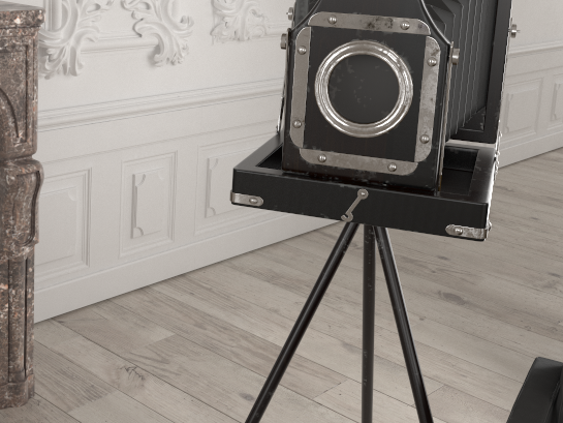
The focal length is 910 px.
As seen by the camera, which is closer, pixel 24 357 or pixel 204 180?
pixel 24 357

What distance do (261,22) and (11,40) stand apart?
5.47 feet

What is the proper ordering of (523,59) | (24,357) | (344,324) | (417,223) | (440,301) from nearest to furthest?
(417,223) → (24,357) → (344,324) → (440,301) → (523,59)

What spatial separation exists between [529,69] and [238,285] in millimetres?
3177

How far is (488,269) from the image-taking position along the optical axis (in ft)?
14.4

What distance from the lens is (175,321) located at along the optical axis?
3571 mm

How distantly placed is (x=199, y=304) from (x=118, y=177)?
61 centimetres

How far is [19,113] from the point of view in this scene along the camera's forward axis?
2592 mm

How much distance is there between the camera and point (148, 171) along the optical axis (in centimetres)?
371

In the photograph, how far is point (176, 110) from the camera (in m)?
3.73

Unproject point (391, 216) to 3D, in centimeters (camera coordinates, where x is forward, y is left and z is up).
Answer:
(184, -21, -1)

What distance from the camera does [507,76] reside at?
6001mm

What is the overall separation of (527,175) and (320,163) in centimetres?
451

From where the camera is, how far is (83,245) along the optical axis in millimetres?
3543

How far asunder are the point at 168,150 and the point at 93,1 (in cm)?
76

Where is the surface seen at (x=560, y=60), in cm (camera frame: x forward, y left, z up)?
(657, -196, 107)

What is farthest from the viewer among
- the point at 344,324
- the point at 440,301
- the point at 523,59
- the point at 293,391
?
the point at 523,59

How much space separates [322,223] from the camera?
15.6 ft

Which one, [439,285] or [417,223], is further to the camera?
[439,285]

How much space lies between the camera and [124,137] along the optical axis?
3.54 meters

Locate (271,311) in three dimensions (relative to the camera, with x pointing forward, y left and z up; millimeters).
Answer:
(3729, 45, -396)

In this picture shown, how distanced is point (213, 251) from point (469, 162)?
2073 millimetres
